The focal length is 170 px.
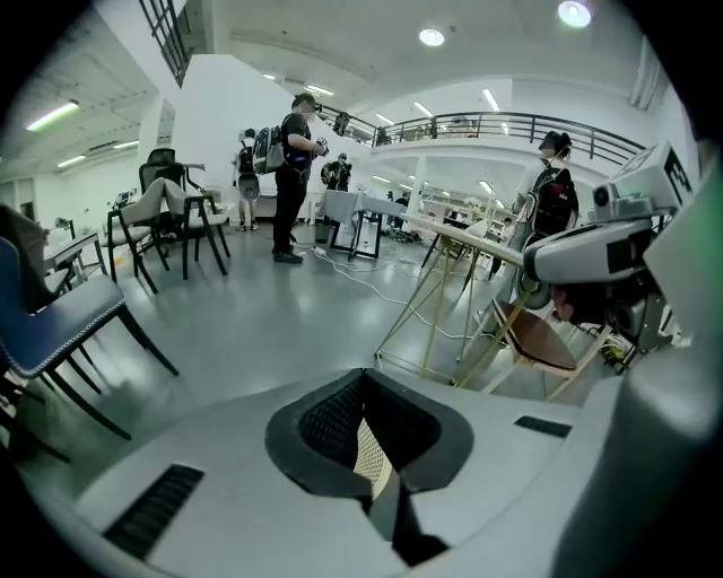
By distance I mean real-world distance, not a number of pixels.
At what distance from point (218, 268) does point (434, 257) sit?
348.9 cm

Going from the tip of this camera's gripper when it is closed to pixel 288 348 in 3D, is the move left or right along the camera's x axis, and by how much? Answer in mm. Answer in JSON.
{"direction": "left", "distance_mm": 377}

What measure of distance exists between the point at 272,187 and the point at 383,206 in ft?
8.81

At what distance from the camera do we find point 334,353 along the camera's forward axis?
2.724 feet

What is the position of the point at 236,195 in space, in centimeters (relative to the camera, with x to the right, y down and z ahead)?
(-254.2, -185.4, 277.3)

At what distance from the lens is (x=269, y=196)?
311.2 centimetres

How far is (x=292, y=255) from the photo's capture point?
1.71 meters

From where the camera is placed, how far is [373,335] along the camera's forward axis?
100.5 centimetres

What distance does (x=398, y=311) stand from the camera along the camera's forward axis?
1.29 meters

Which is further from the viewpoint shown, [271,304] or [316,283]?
[316,283]

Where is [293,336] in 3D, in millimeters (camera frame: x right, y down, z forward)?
(-372, 270, 868)

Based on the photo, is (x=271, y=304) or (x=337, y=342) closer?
(x=337, y=342)

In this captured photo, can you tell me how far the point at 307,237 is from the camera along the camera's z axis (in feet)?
9.13

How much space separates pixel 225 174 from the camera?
8.035 ft

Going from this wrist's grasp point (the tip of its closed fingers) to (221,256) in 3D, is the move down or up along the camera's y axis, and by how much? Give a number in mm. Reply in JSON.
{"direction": "up", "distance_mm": 381}

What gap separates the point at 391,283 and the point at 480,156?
13.805ft

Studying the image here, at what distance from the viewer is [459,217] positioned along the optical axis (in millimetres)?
1999

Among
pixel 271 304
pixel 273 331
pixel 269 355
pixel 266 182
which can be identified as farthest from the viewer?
pixel 266 182

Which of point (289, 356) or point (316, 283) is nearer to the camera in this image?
point (289, 356)

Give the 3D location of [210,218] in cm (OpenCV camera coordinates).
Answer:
(-129.4, -58.8, 112.3)

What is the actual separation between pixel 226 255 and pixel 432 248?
2.56m

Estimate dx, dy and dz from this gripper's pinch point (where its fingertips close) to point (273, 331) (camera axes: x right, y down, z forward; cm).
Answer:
(-49.5, 19.2, 76.0)

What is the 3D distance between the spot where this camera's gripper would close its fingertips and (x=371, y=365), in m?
0.78

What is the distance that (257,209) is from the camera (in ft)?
10.71

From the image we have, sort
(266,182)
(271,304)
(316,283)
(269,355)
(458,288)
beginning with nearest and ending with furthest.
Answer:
(269,355) < (271,304) < (316,283) < (458,288) < (266,182)

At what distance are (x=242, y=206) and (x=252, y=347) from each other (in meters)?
2.93

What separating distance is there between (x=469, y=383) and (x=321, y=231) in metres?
2.61
